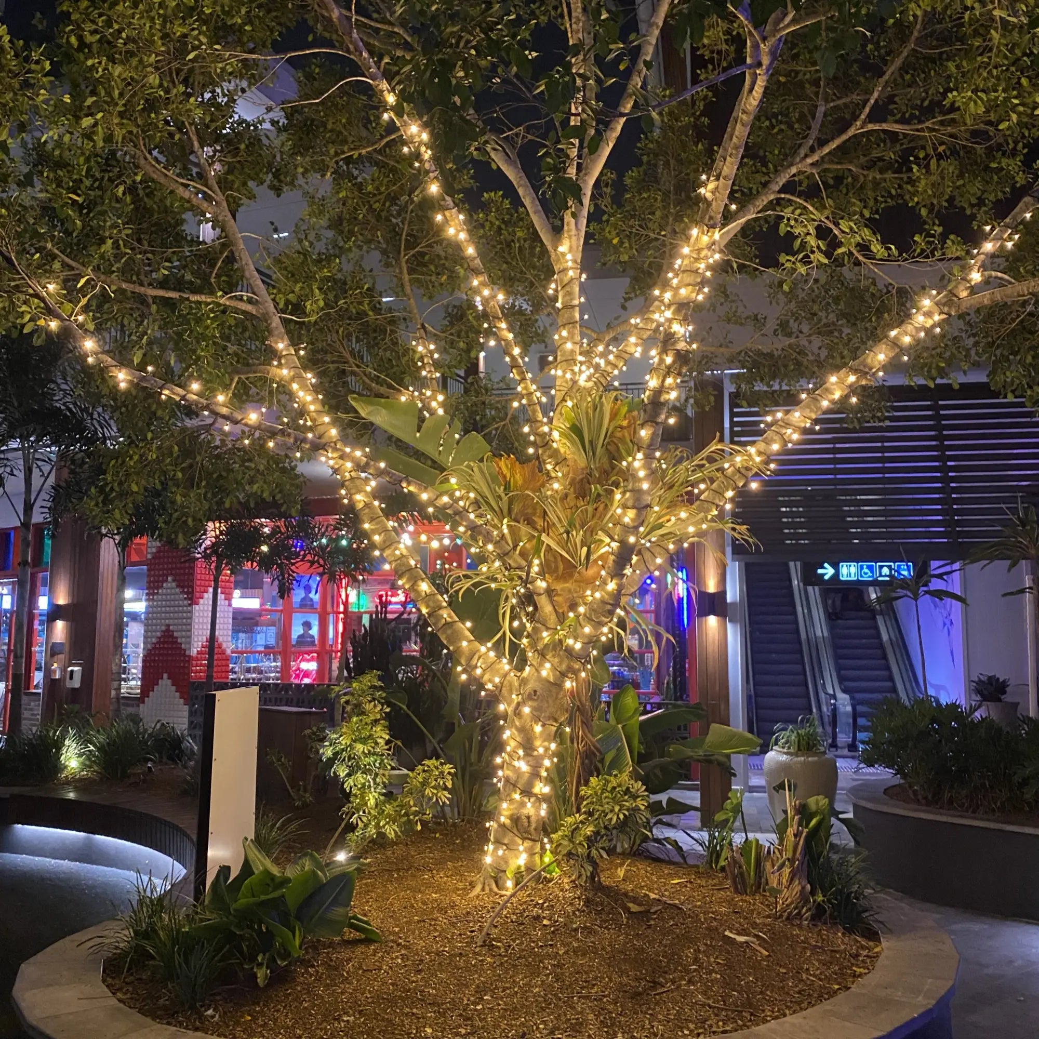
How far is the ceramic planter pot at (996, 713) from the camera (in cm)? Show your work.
Edge pixels: (975, 711), (1018, 715)
Real size ≈ 37.5 cm
Apparent size = √((1018 - 975)² + (715 - 711)²) = 43 px
Focal length ≈ 990 px
Depth = focal length · real size / apparent size = 990 · 37.5 / 43 = 863.4 cm
